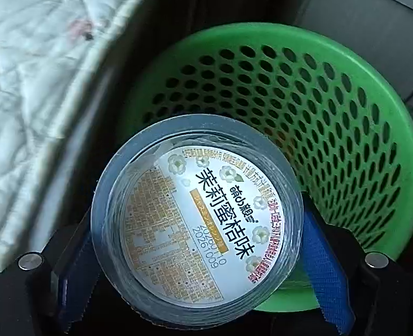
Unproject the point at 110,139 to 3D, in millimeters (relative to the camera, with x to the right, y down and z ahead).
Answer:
(-72, -21, 239)

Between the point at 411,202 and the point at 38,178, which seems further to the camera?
the point at 411,202

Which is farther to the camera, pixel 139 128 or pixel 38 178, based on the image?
pixel 139 128

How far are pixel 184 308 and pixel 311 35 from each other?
0.30 m

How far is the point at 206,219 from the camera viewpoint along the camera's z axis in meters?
0.11

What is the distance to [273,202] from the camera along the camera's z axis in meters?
0.11

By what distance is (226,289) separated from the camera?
105 mm

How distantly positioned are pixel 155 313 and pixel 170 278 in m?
0.01

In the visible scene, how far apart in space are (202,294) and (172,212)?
0.03 metres

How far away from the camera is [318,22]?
0.53 metres

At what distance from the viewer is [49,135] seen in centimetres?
17.6

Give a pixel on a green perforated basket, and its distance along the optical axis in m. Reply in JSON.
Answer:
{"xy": [350, 94], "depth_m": 0.316}

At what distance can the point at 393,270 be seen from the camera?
0.07m

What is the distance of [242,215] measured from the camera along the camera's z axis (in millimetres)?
113

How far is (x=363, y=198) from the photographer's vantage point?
0.32 metres

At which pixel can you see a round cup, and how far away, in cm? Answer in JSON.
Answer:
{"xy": [197, 221], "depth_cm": 11.1}

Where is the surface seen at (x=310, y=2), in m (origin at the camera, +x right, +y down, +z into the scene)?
(0.184, -0.281, 0.492)

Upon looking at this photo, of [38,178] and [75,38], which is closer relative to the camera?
[38,178]

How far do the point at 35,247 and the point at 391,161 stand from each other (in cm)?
30.3
